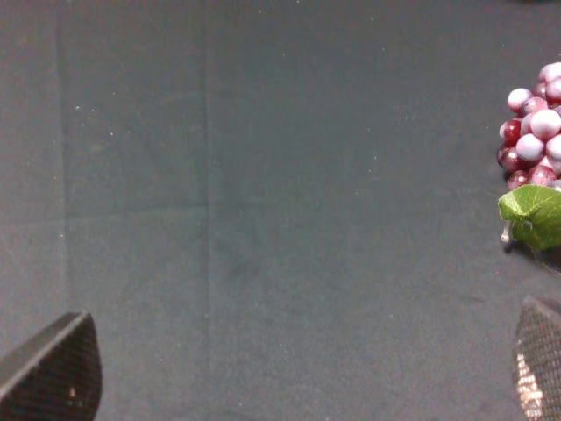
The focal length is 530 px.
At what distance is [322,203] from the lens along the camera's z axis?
1.339 feet

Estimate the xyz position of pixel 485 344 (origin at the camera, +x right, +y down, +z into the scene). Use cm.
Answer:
(13.5, 9.0, 35.4)

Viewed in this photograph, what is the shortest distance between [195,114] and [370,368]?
24.7cm

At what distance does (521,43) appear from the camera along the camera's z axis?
1.649 feet

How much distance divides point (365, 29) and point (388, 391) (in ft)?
1.092

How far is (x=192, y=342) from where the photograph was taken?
0.351 m

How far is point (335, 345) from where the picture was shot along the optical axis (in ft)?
1.154

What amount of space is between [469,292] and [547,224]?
6.8cm

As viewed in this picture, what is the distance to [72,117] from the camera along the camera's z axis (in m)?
0.446

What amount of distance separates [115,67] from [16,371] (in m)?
0.431

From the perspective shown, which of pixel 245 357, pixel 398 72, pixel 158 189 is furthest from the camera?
pixel 398 72

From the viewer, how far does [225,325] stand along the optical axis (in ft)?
1.171

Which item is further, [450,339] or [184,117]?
[184,117]

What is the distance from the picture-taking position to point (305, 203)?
0.408 metres

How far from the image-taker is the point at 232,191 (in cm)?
41.2

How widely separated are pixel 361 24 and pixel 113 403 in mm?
391

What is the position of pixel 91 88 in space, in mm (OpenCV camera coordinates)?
(-162, -103, 464)

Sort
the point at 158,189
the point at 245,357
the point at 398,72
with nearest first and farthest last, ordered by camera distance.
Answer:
1. the point at 245,357
2. the point at 158,189
3. the point at 398,72

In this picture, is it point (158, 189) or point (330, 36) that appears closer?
point (158, 189)

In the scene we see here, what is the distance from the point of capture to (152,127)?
1.453 ft

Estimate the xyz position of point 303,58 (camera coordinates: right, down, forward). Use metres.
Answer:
(0.022, -0.136, 0.488)

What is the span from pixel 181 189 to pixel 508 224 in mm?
241

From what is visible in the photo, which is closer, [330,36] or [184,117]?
[184,117]
